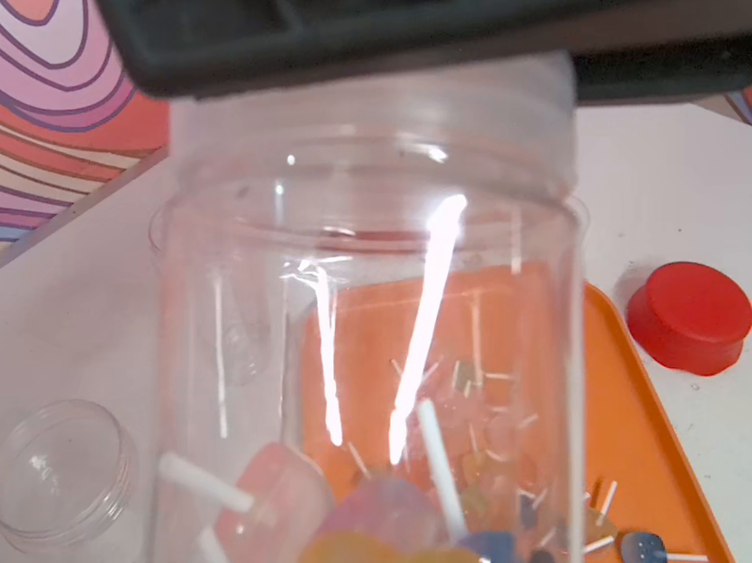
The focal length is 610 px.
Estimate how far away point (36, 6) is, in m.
0.466
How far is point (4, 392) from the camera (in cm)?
41.5
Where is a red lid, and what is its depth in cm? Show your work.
Location: (690, 312)
Endpoints: (669, 366), (709, 267)
Apparent size = √((709 − 669)² + (366 − 267)²) = 107 px
Physical size ≈ 7.1 cm
Depth = focal length × physical size / apparent size = 610 × 7.1 / 107 = 40.5 cm
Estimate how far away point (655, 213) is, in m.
0.489
